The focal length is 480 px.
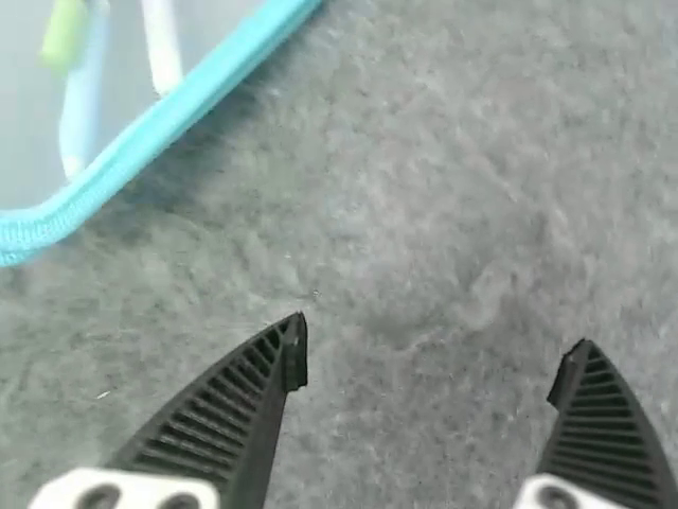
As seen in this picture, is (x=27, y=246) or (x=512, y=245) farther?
(x=512, y=245)

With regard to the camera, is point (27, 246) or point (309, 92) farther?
point (309, 92)

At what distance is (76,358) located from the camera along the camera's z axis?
0.557 feet

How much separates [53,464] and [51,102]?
0.134 meters

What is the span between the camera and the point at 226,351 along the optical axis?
0.180 metres

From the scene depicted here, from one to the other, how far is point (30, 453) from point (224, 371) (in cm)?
10.7

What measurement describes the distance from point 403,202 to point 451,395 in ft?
0.273

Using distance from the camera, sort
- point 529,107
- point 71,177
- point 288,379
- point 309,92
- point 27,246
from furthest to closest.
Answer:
point 529,107 → point 309,92 → point 71,177 → point 27,246 → point 288,379

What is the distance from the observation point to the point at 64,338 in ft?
0.559

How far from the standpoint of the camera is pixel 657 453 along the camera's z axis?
83mm

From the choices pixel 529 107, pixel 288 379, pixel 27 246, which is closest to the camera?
pixel 288 379

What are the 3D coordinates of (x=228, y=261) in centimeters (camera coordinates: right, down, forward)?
(-4.8, 0.2, 18.8)

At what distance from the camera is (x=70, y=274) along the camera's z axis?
0.175 meters

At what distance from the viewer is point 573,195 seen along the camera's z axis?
227 mm

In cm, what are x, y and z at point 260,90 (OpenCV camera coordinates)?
(-3.9, -7.1, 20.7)

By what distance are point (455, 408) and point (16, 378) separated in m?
0.161

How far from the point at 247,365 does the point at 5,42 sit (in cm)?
17.9

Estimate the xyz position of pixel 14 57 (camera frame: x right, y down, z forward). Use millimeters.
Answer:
(-133, -78, 188)

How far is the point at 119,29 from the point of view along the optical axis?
20.0 cm

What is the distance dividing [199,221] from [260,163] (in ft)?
0.114

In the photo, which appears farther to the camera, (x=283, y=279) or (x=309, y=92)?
(x=309, y=92)

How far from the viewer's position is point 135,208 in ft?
0.607

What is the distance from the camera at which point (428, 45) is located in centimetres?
23.0
